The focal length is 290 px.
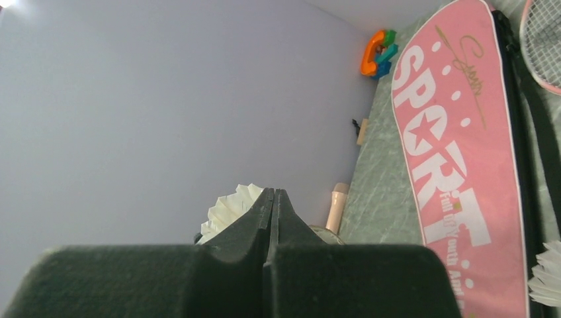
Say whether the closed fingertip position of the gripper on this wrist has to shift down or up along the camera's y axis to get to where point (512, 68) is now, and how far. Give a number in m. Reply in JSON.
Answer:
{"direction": "up", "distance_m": 0.149}

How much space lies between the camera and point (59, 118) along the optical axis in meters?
0.608

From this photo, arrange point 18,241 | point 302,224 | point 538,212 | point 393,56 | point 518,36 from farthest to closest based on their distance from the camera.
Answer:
1. point 393,56
2. point 18,241
3. point 518,36
4. point 538,212
5. point 302,224

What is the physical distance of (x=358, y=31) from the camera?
837 mm

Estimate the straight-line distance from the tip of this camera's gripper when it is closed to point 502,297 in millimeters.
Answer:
353

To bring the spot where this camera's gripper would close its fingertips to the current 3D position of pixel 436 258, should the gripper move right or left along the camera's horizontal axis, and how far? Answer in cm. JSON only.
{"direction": "right", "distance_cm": 2.3}

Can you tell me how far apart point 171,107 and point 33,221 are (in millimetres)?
370

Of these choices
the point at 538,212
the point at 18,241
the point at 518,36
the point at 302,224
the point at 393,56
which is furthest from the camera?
the point at 393,56

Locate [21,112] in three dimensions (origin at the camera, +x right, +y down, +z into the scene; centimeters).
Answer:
(-54.5, -9.2, 58.6)

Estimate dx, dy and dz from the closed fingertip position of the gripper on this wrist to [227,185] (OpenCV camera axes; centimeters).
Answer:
(-13.9, 5.2, 57.2)

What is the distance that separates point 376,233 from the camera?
2.002 ft

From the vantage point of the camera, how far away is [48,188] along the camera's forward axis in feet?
1.974

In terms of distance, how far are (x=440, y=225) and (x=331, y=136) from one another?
16.28 inches

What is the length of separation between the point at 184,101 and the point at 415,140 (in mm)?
523

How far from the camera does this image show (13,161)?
582mm

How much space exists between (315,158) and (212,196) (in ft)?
0.959

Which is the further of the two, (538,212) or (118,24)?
(118,24)

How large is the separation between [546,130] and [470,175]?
106 mm

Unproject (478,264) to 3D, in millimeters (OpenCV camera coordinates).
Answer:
(253, 140, 373)

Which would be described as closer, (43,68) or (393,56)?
(43,68)

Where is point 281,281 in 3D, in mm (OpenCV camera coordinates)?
(0, 13, 31)

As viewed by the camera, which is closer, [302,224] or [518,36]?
[302,224]

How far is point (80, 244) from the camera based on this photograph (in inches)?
24.36

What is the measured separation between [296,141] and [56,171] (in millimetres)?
549

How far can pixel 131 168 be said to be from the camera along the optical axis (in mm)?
653

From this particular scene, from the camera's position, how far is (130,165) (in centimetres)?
65.2

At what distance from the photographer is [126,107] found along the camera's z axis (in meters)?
0.650
